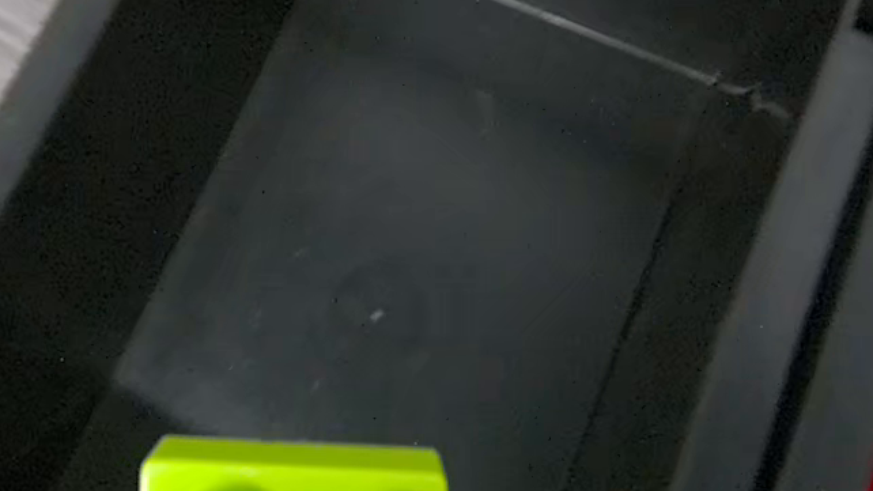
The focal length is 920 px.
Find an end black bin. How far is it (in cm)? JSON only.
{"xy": [415, 157], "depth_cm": 21.3}
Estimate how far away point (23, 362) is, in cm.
16.5
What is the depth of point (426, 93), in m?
0.217
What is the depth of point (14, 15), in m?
0.246
